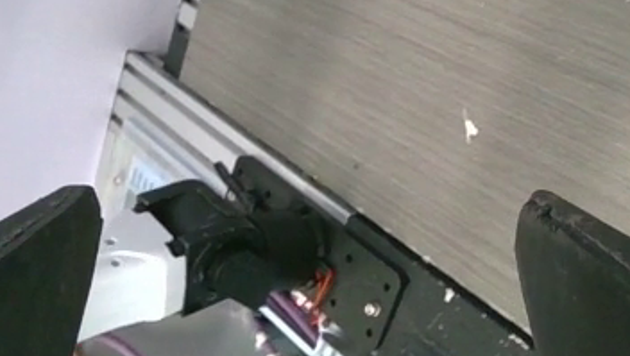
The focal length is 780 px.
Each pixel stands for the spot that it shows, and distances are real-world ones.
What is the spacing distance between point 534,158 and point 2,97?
0.510 m

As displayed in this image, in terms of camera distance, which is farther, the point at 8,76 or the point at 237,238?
the point at 8,76

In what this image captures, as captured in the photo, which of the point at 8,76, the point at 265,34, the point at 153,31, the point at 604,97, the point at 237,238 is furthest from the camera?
the point at 153,31

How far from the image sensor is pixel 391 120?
57.0 centimetres

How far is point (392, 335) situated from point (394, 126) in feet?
0.502

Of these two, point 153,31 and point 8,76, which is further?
point 153,31

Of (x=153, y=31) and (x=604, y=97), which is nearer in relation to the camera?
(x=604, y=97)

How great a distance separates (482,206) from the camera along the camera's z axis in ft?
1.706

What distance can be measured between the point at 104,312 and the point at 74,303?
1.190 feet

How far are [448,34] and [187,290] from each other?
0.247m

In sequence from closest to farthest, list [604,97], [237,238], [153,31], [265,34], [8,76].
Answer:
[604,97]
[237,238]
[265,34]
[8,76]
[153,31]

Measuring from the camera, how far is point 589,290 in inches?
4.37

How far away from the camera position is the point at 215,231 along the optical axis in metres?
0.520

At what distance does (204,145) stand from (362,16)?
21.9 cm

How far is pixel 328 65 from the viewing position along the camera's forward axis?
0.610 metres

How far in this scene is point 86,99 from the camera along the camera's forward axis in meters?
0.807

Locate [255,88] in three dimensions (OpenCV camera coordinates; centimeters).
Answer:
(-5.2, -7.9, 67.5)

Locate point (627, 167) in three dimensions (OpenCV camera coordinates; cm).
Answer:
(18.1, -0.7, 44.8)

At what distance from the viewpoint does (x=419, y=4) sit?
21.39 inches

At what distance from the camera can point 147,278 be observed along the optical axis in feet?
1.620

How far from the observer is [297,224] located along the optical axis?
60.4 centimetres

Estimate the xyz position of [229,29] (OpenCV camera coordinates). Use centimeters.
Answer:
(-7.7, -13.5, 69.4)

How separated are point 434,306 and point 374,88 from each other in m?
0.164
